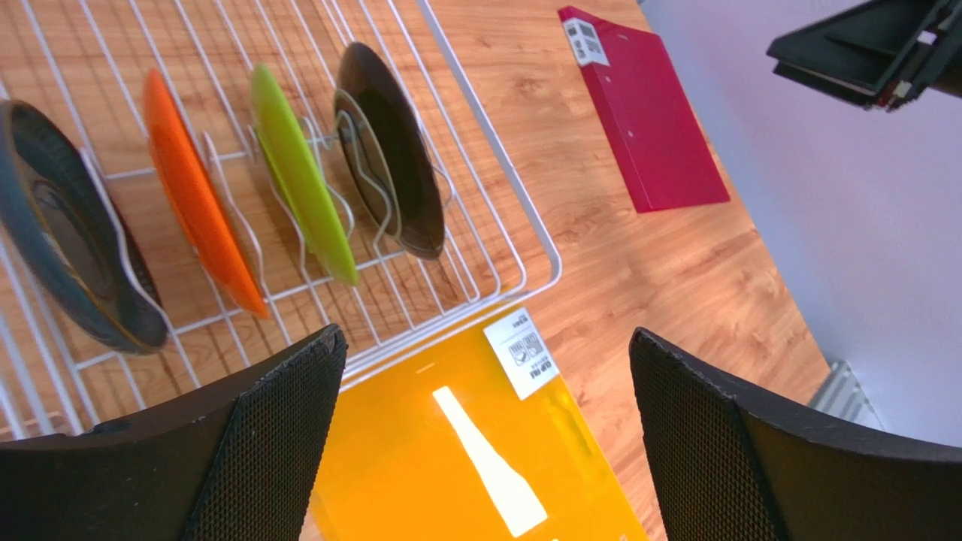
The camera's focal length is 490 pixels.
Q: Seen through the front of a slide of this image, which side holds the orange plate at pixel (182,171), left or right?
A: left
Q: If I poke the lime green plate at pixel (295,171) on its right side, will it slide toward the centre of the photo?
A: no
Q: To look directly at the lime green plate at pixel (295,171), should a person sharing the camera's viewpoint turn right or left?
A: left
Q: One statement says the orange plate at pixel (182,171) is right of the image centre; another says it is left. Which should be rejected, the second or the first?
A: the first
